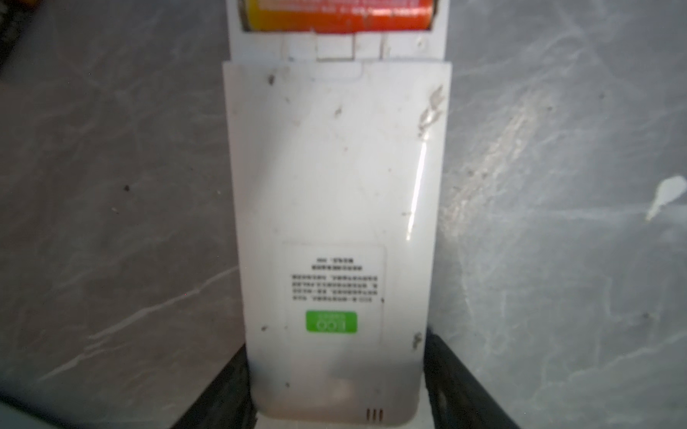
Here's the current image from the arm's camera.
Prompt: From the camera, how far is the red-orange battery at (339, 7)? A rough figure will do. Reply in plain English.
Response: It's about 6 cm away.

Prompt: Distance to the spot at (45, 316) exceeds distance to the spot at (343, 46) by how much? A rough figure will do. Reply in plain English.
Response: 5 cm more distance.

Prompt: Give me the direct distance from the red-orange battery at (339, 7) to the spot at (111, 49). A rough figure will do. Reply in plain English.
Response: They're about 7 cm apart.

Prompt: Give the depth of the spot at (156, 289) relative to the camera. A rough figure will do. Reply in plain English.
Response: About 10 cm from the camera.

